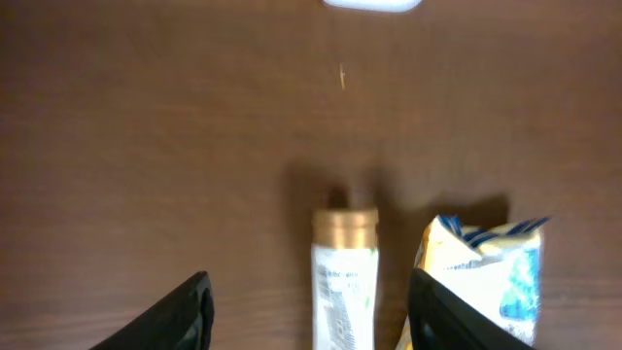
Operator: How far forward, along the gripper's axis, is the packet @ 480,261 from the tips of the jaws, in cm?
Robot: 11.5cm.
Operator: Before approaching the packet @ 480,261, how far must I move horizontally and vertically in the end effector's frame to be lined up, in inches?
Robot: Right: 5.1in, down: 3.6in.
